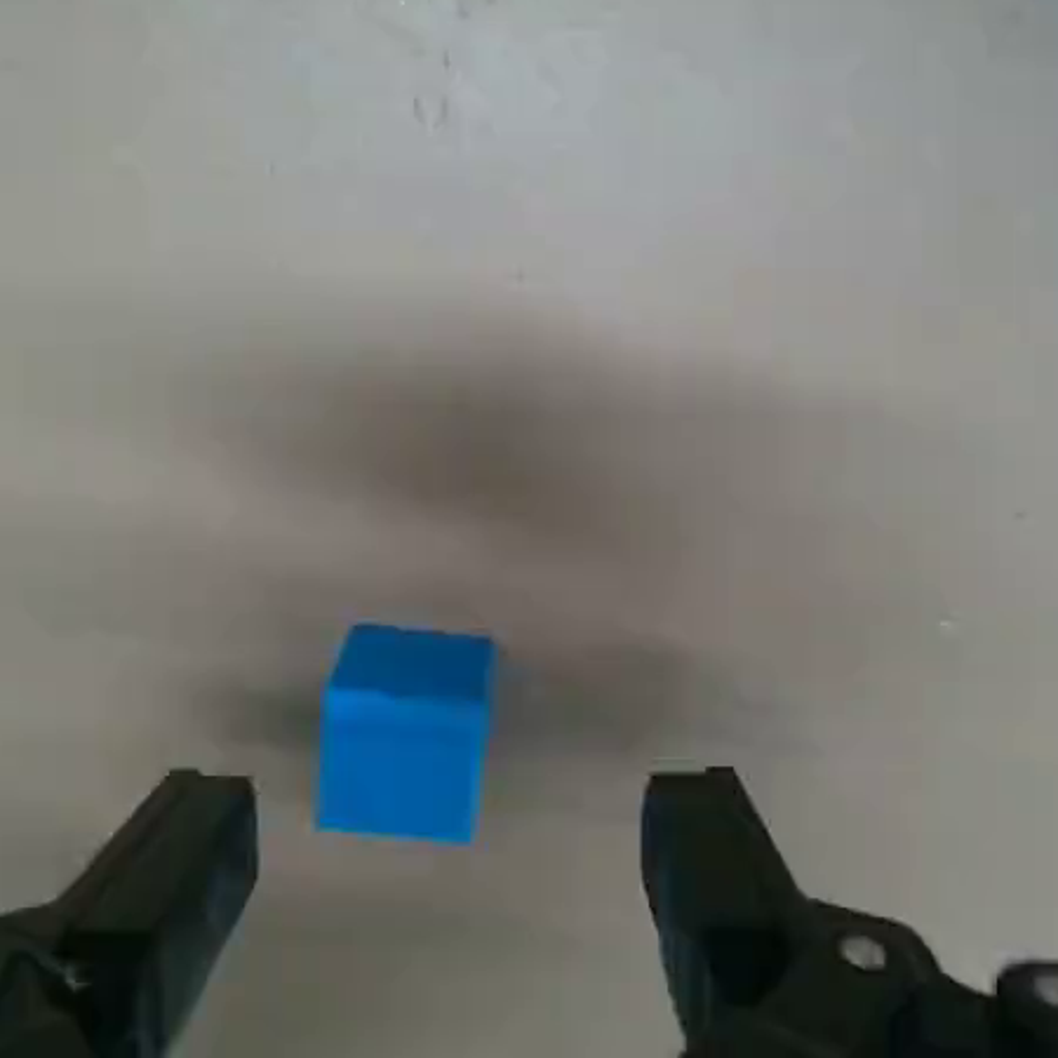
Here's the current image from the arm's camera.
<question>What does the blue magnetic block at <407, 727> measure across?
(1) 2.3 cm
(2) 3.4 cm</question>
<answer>2</answer>
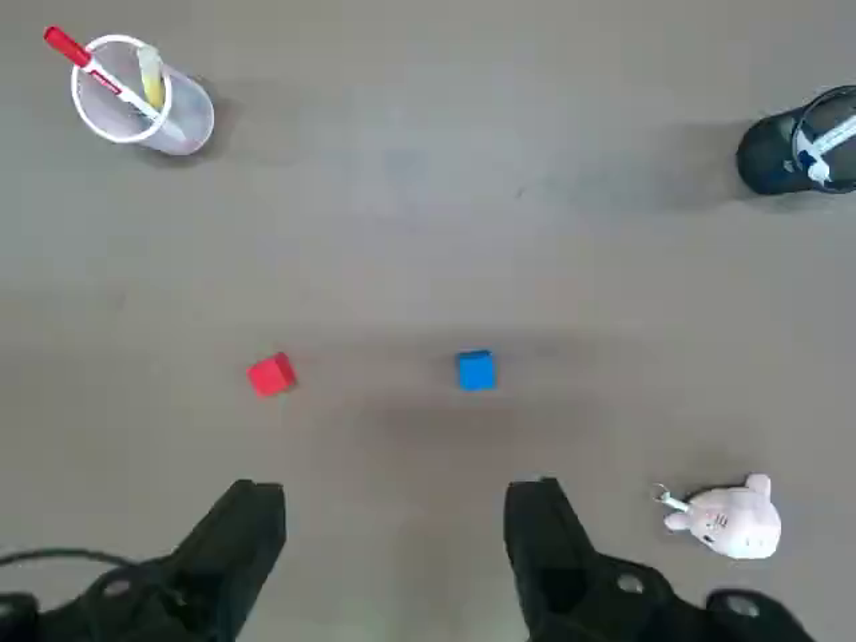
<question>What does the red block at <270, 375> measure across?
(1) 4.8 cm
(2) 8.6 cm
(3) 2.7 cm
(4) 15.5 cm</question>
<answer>1</answer>
